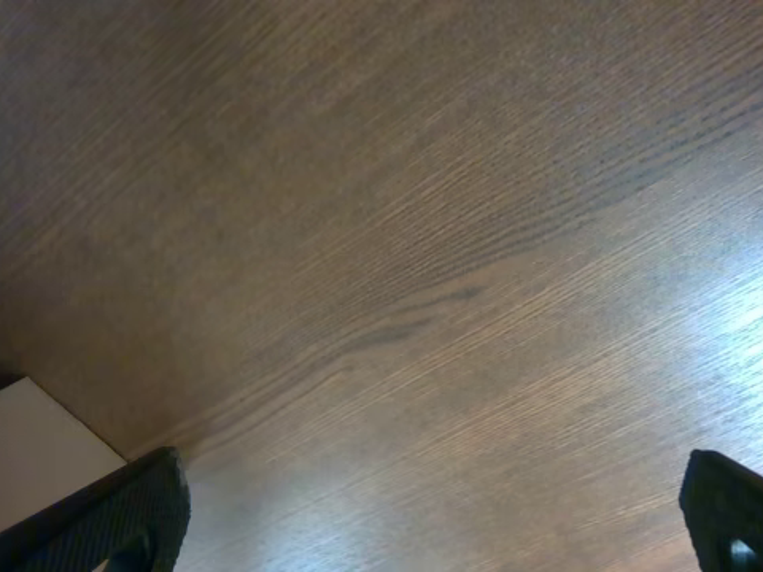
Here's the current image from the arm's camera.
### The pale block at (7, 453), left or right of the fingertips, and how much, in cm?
The off-center distance of the pale block at (7, 453) from the gripper centerline is 27 cm to the left.

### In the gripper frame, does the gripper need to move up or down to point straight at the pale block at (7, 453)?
In gripper coordinates, the vertical direction toward the pale block at (7, 453) is down.

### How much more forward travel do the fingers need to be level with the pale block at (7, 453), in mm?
The gripper's remaining advance to be level with the pale block at (7, 453) is 171 mm.

